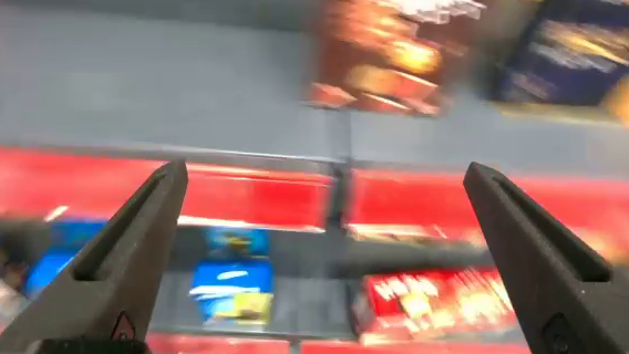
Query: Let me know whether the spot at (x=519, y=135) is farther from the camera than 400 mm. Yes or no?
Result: no
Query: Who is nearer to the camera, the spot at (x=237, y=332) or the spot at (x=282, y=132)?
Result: Depth-wise, of the spot at (x=237, y=332) and the spot at (x=282, y=132), the nearer is the spot at (x=282, y=132).
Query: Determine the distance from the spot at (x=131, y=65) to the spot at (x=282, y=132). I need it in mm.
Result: The distance of the spot at (x=131, y=65) from the spot at (x=282, y=132) is about 125 mm.
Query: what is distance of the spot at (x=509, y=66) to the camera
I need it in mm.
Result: The camera is separated from the spot at (x=509, y=66) by 253 mm.
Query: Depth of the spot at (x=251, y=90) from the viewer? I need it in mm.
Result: Along the camera's viewing axis, the spot at (x=251, y=90) is 256 mm out.
